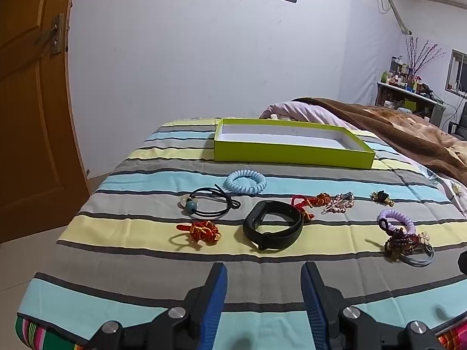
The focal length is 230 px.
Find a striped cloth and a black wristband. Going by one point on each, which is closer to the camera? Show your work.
Striped cloth: pixel (121, 263), depth ≈ 17.5 cm
Black wristband: pixel (281, 239), depth ≈ 21.0 cm
Compare the depths: 17.5 < 21.0
Answer: striped cloth
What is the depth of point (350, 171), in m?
0.364
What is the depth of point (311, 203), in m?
0.277
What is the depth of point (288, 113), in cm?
81.4
